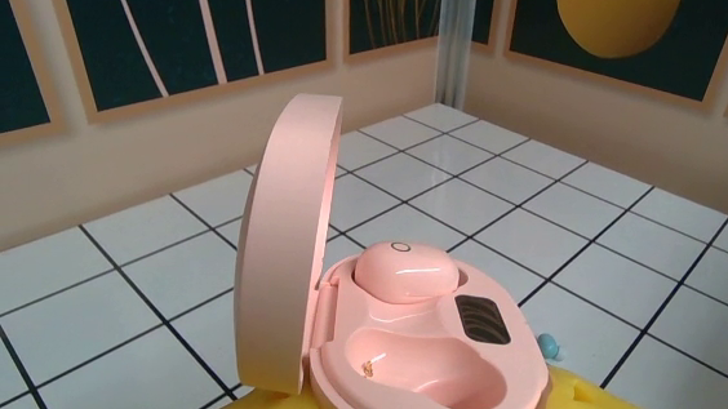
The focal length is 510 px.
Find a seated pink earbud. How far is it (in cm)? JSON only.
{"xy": [396, 272], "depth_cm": 9.6}
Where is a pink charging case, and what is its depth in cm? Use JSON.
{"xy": [422, 364], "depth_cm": 8.5}
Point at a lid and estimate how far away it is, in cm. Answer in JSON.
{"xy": [282, 238], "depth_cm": 6.6}
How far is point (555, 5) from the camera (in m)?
0.77
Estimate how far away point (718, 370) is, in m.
0.43
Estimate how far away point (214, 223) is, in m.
0.56
